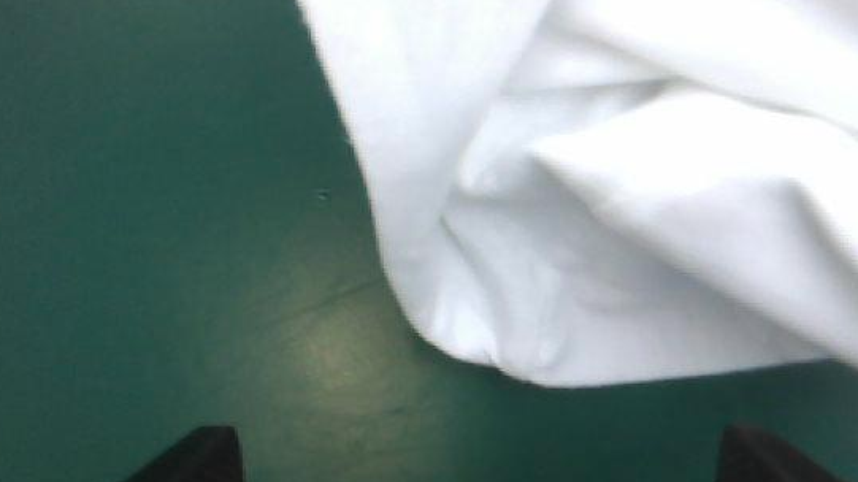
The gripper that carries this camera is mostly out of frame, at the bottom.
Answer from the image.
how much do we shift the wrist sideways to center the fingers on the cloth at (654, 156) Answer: Right by 3.2 cm
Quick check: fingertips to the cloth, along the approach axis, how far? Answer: 4.3 cm
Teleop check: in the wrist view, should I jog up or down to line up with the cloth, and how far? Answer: Up by 4.1 cm
